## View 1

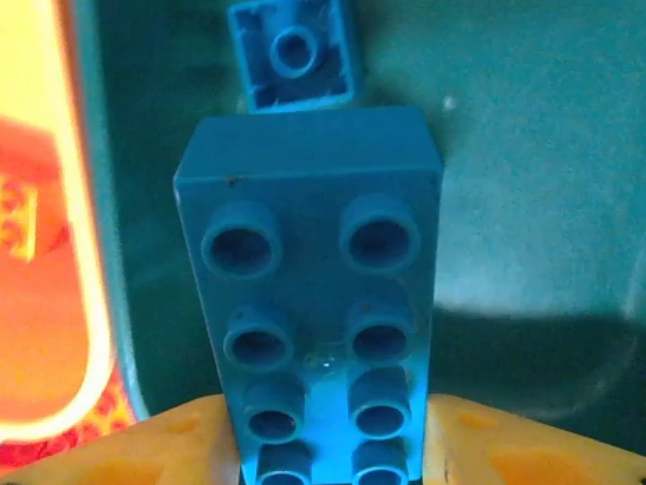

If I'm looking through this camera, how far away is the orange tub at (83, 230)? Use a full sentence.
The camera is separated from the orange tub at (83, 230) by 0.139m.
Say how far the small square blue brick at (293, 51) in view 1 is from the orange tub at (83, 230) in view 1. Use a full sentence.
The real-world distance between the small square blue brick at (293, 51) in view 1 and the orange tub at (83, 230) in view 1 is approximately 0.077m.
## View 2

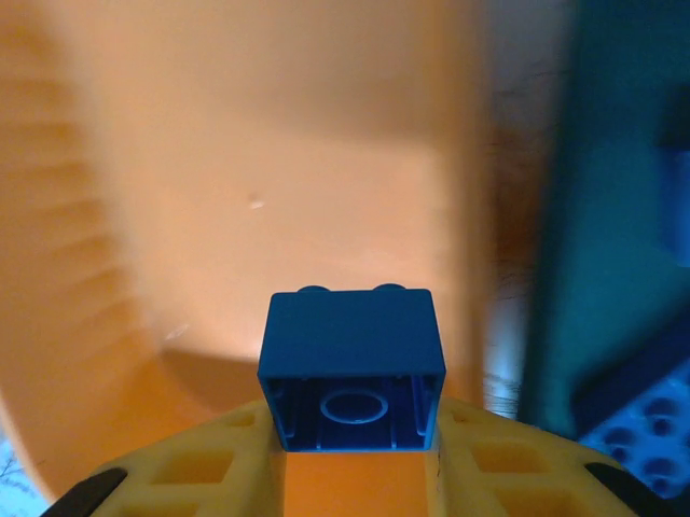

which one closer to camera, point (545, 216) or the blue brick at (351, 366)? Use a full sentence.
Looking at point (545, 216) and the blue brick at (351, 366), what sits nearer the lens is the blue brick at (351, 366).
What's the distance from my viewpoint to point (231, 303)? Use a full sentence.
Point (231, 303) appears at a camera distance of 0.182m.
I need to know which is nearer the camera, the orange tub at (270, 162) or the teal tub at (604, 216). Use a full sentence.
From the camera's viewpoint, the closer of the orange tub at (270, 162) and the teal tub at (604, 216) is the teal tub.
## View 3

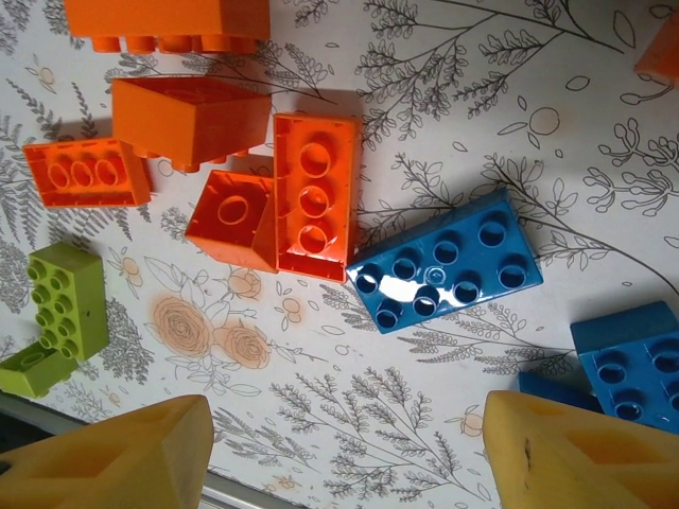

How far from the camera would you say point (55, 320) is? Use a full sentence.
Along the camera's viewing axis, point (55, 320) is 0.238m out.
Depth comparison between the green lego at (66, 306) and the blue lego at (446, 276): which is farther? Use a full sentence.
Of the pair the green lego at (66, 306) and the blue lego at (446, 276), the one farther out is the green lego.
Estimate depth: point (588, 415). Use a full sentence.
The depth of point (588, 415) is 0.076m.
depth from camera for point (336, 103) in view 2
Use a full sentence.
Point (336, 103) in view 2 is at a depth of 0.144m.
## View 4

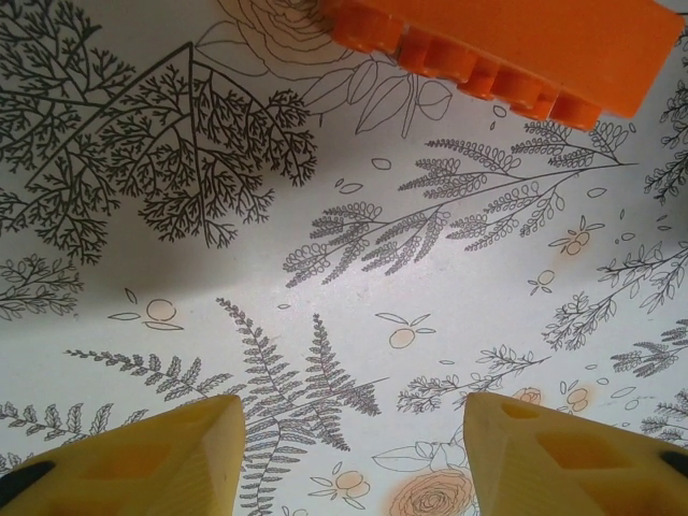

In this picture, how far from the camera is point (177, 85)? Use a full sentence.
From the lens, point (177, 85) is about 0.093m away.
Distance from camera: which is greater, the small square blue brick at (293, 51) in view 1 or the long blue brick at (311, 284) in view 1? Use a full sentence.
For the small square blue brick at (293, 51) in view 1 versus the long blue brick at (311, 284) in view 1, the deeper object is the small square blue brick.
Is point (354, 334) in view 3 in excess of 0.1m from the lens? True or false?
True
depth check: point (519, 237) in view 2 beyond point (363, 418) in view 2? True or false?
True
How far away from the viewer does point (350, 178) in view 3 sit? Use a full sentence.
Seen from the camera, point (350, 178) in view 3 lies at a depth of 0.150m.
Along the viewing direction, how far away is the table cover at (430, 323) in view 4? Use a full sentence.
The camera sees the table cover at (430, 323) in view 4 at a depth of 0.137m.
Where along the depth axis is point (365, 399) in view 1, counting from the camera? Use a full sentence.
The distance between the lens and point (365, 399) in view 1 is 0.079m.
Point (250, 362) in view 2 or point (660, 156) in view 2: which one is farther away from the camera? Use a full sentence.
Of the two, point (250, 362) in view 2 and point (660, 156) in view 2, the farther is point (250, 362) in view 2.
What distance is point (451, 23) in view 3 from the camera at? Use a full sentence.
The camera's distance to point (451, 23) in view 3 comes out to 0.133m.
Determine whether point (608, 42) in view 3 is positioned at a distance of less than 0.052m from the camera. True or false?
False
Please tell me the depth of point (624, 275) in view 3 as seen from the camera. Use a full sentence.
Point (624, 275) in view 3 is at a depth of 0.144m.
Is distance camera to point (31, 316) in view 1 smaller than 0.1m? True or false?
False
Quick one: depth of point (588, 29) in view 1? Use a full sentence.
Relative to the camera, point (588, 29) in view 1 sits at a depth of 0.149m.
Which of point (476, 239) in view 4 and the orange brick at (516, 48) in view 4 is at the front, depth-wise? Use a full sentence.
From the camera's viewpoint, the closer of point (476, 239) in view 4 and the orange brick at (516, 48) in view 4 is the orange brick at (516, 48) in view 4.
